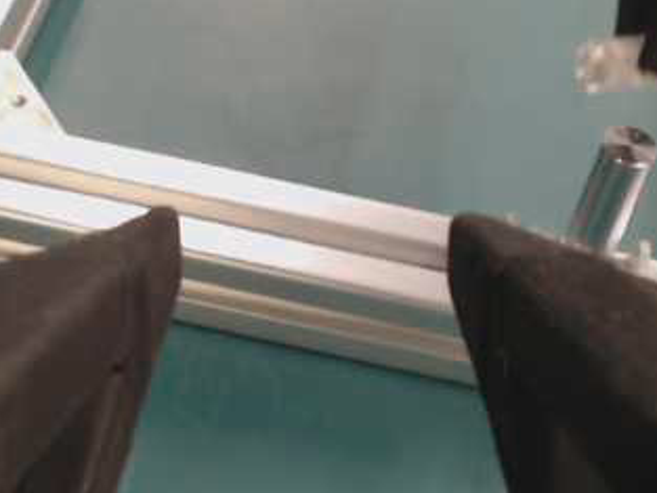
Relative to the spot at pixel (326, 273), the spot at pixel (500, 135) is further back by 2.9 in.
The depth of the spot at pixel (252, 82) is 16.0 in.
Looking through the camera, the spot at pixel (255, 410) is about 13.3 in away.
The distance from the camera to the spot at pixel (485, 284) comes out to 5.3 in.
